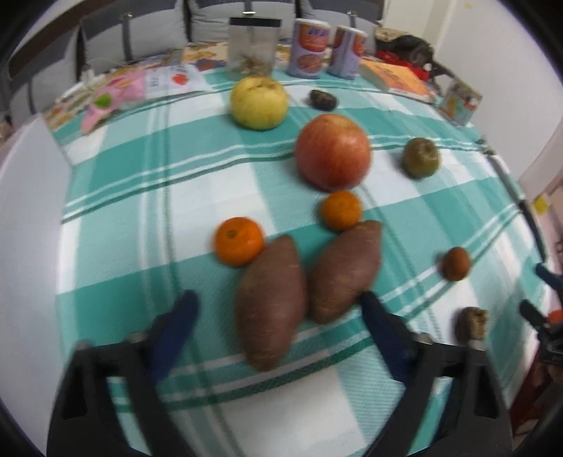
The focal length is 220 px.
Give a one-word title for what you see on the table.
Fruit

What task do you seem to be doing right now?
I seem to be gripping or reaching for one of the dark oval fruits on the table.

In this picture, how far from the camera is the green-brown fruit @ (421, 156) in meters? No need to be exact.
0.19 m

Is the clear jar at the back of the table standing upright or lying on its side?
Standing upright

